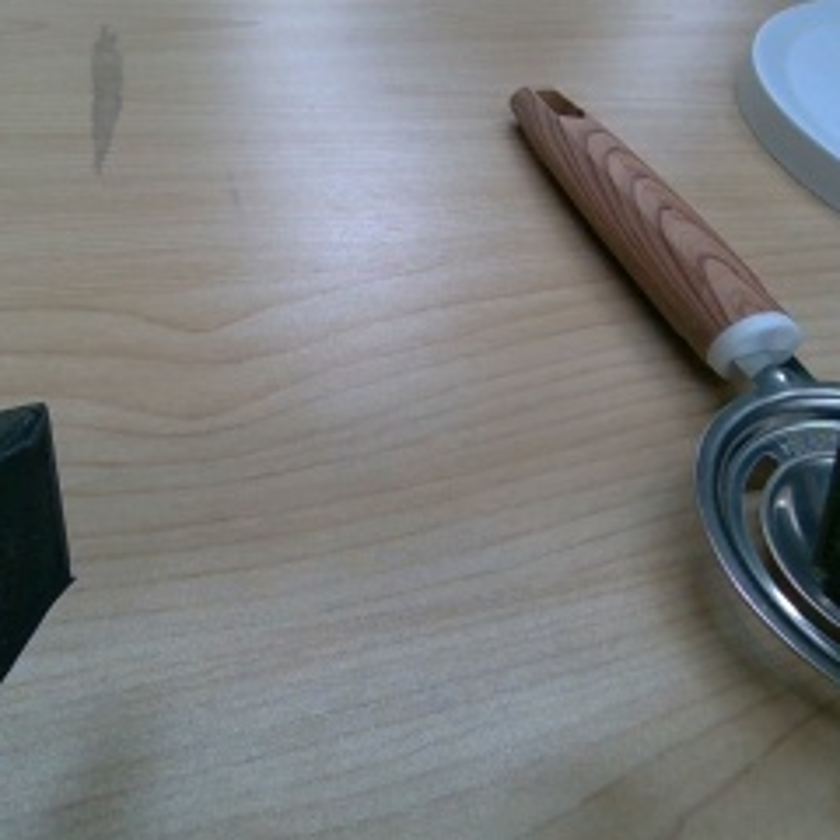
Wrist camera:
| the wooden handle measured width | 1.9 cm |
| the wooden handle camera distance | 16.2 cm |
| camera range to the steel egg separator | 14.4 cm |
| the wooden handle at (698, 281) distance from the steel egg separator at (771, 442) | 3.9 cm |
